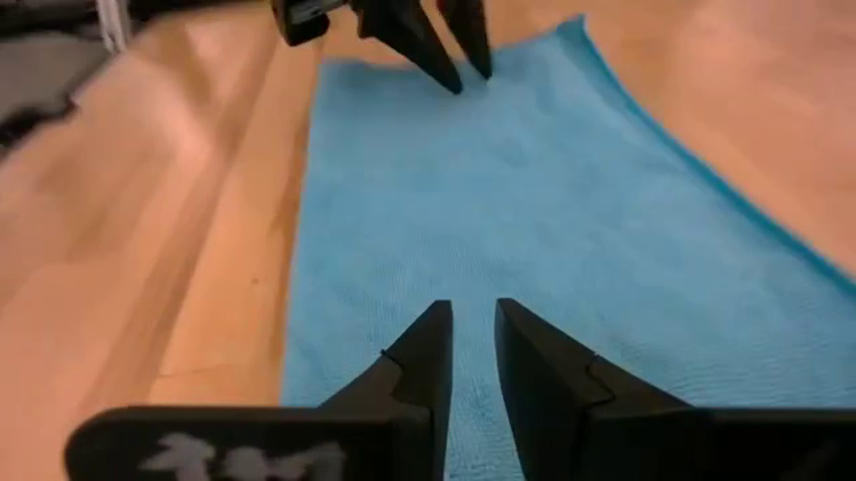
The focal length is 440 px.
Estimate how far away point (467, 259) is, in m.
0.192
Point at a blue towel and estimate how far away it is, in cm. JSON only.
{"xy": [515, 191], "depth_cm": 22.0}
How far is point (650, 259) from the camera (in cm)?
18.0
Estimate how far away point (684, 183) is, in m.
0.209
